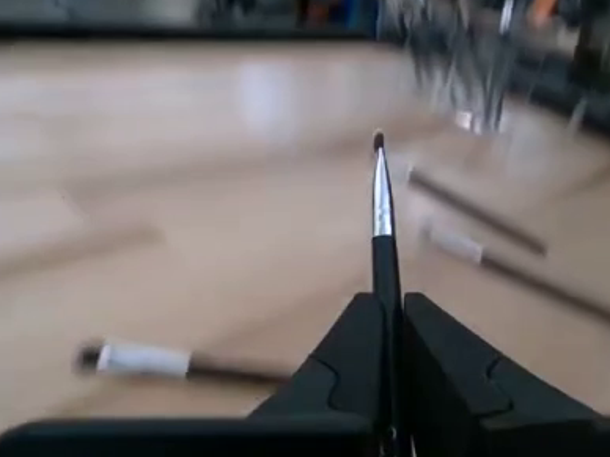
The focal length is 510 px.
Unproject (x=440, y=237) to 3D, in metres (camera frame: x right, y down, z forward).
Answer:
(0.080, 0.006, 0.295)

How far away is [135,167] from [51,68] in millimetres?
177

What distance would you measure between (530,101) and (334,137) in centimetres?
34.8

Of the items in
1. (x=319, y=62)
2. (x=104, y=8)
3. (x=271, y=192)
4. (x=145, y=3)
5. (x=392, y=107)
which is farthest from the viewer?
(x=145, y=3)

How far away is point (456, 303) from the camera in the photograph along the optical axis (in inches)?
9.58

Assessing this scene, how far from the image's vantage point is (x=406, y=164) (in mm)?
382

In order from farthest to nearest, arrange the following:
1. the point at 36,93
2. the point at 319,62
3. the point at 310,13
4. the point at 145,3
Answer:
the point at 145,3, the point at 310,13, the point at 319,62, the point at 36,93

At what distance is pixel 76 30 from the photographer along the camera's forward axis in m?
0.49

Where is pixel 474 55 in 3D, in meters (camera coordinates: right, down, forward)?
(0.171, -0.174, 0.501)

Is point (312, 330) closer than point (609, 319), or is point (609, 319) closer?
point (312, 330)

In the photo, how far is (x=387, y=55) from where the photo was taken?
2.242 ft

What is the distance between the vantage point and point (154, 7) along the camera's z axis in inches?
168.78

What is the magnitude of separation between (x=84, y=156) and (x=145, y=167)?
0.115ft

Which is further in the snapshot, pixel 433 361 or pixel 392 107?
pixel 392 107

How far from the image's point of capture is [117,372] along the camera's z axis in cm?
18.0

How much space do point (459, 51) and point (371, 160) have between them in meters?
0.22

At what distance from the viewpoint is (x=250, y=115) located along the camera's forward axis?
41.2 centimetres

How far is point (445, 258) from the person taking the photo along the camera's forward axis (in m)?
0.28

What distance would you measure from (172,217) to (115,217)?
0.088 ft

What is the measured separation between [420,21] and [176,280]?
43.6 cm

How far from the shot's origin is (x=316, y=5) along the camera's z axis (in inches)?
123.18

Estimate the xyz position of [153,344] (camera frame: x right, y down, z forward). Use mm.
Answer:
(-56, 43, 194)

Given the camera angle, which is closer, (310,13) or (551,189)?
(551,189)
